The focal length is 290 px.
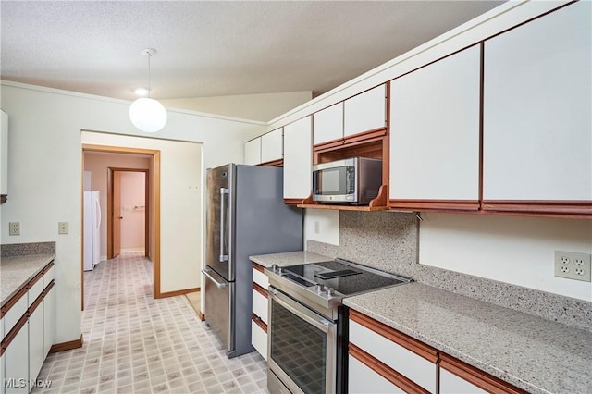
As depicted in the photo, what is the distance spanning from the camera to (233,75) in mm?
2824

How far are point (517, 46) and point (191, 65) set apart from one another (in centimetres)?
220

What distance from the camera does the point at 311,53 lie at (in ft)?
8.07

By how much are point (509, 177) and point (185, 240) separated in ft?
13.3

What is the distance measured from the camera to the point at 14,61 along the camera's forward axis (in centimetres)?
207

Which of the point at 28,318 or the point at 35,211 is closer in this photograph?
the point at 28,318

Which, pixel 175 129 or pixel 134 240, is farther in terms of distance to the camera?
pixel 134 240

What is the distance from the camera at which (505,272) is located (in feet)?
4.79

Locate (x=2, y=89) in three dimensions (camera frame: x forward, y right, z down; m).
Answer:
(2.43, -2.43, -0.89)

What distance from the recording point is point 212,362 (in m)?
2.55

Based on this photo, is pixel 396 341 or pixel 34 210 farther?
pixel 34 210

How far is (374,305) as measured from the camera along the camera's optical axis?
147 centimetres

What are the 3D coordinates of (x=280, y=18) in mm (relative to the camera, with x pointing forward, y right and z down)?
(1848, -96, -1127)

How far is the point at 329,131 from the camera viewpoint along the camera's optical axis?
7.13 ft

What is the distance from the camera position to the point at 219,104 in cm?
378

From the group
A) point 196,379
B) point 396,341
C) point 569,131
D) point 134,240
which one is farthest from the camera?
point 134,240

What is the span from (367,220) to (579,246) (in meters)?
1.22

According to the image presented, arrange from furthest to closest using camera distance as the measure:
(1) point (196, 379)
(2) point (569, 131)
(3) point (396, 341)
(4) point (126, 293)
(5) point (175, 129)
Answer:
(4) point (126, 293)
(5) point (175, 129)
(1) point (196, 379)
(3) point (396, 341)
(2) point (569, 131)

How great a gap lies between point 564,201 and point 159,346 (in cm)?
318

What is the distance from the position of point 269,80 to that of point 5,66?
2125 mm

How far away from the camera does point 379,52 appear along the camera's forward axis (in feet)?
8.30

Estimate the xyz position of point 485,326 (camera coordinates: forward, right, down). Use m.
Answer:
(1.24, 0.80, 0.55)

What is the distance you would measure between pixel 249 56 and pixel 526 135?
1.99 meters
